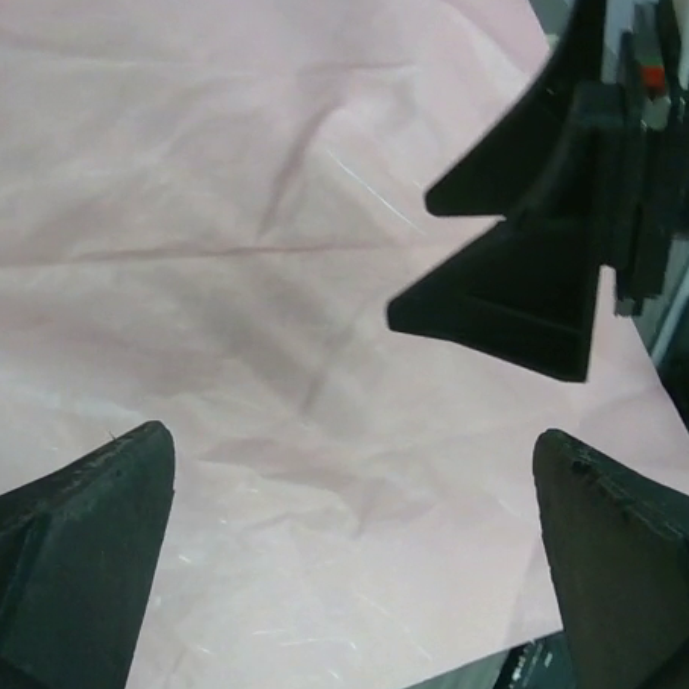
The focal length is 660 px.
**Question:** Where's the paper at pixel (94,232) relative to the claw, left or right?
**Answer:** Hmm, left.

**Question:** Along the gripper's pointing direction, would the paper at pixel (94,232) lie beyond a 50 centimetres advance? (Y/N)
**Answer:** N

